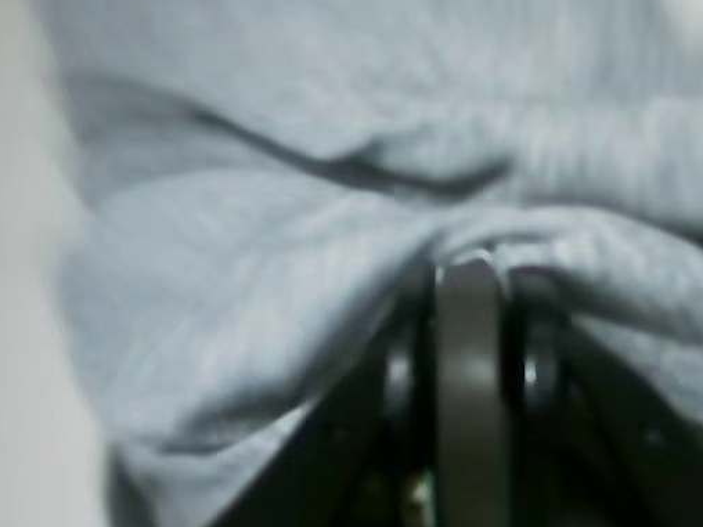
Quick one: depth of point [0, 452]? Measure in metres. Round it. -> 0.23 m.
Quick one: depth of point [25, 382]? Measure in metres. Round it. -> 0.24 m.
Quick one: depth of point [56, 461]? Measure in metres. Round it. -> 0.23 m.
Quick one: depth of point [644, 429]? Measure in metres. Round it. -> 0.08 m.
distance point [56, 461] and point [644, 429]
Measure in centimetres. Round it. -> 19 cm.
